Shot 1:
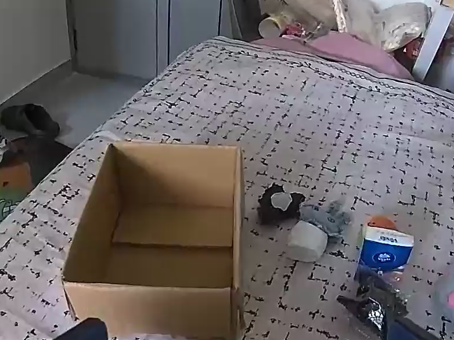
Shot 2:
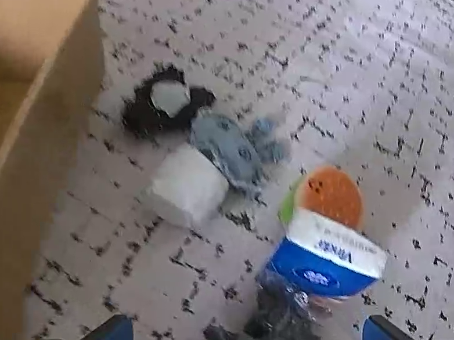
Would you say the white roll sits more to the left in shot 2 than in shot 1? Yes.
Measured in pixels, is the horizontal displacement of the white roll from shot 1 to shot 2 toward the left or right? Left.
